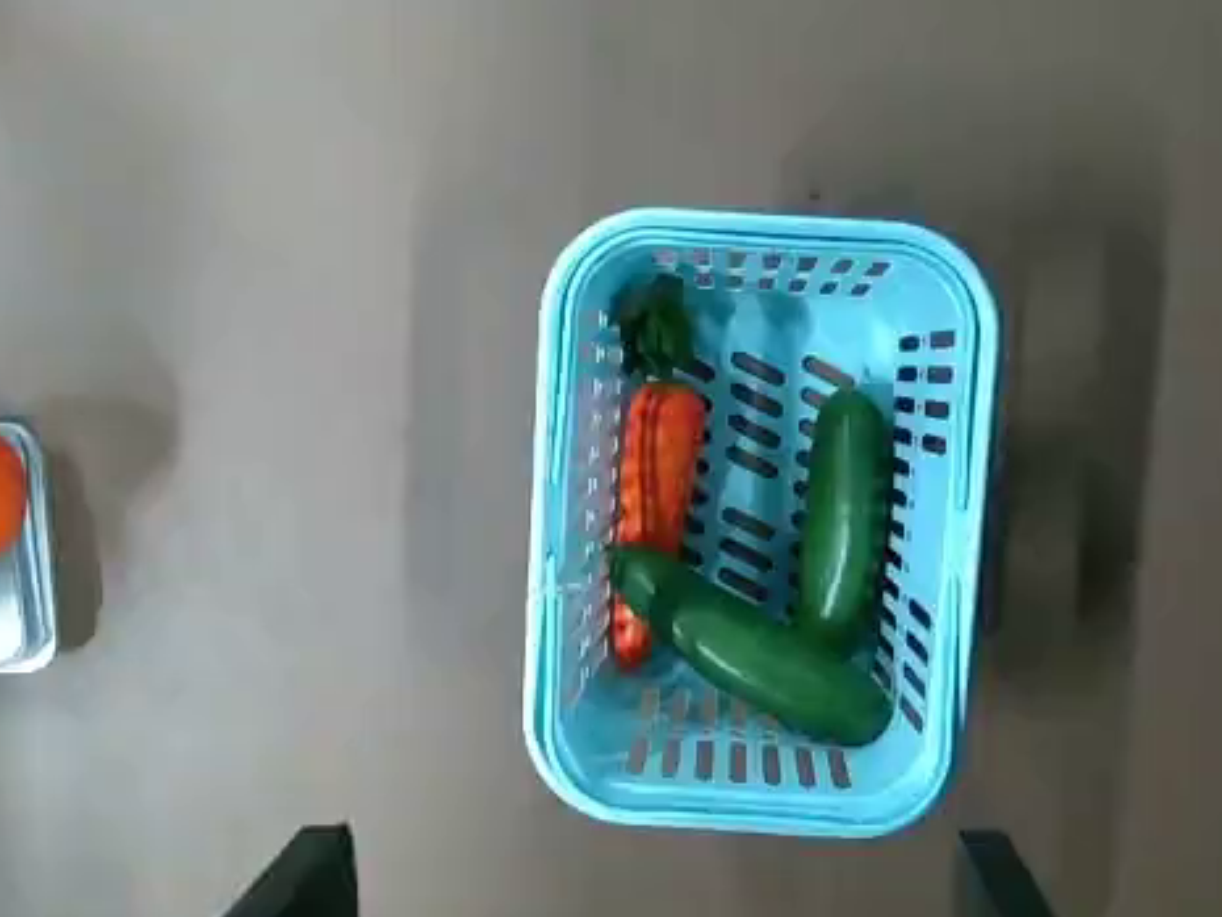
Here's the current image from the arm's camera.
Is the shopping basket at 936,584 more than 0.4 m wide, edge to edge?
No
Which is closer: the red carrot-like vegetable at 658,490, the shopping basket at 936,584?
shopping basket
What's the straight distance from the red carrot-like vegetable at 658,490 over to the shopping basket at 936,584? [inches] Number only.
6.5
